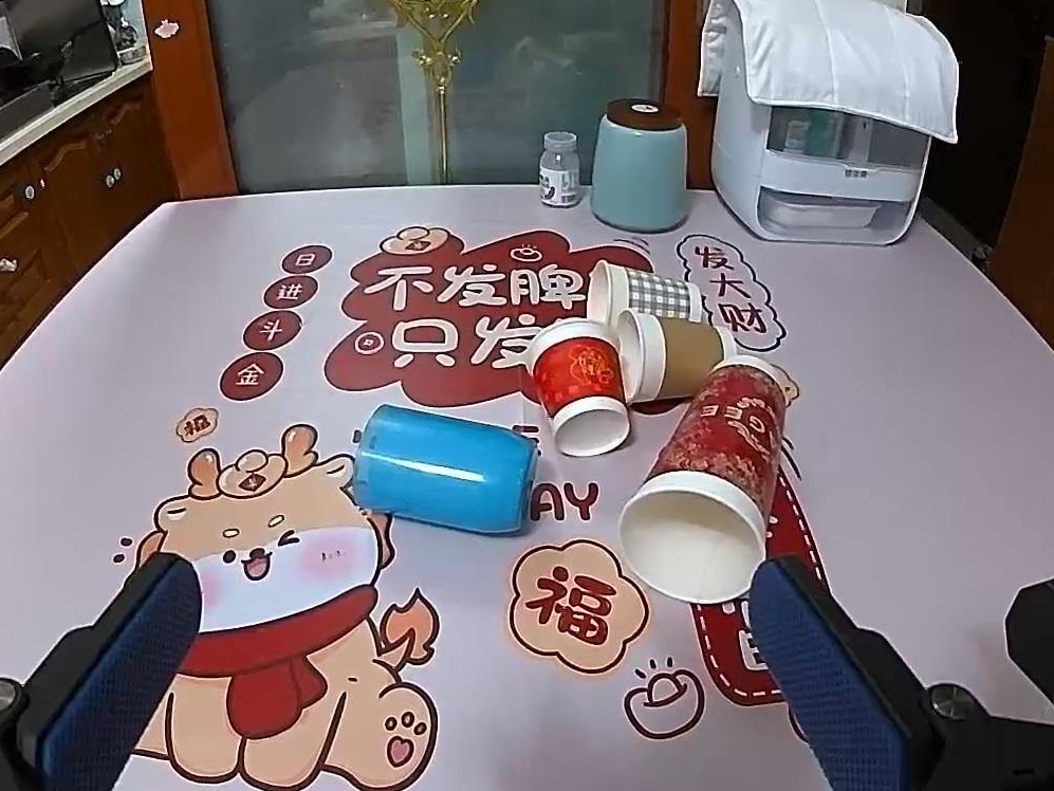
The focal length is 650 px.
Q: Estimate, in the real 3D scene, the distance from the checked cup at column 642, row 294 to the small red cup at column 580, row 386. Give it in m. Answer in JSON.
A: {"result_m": 0.128}
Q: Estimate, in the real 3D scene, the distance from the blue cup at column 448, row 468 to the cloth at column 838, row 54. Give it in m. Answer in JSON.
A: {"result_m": 0.597}
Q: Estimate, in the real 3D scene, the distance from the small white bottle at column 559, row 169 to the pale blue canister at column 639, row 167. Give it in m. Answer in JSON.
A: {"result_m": 0.112}
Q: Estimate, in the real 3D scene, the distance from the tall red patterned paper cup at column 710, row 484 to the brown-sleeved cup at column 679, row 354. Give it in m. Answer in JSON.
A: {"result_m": 0.163}
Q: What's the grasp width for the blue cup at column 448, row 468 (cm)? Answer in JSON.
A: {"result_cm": 6.9}
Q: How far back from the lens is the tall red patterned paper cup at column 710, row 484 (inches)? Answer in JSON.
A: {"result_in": 12.7}
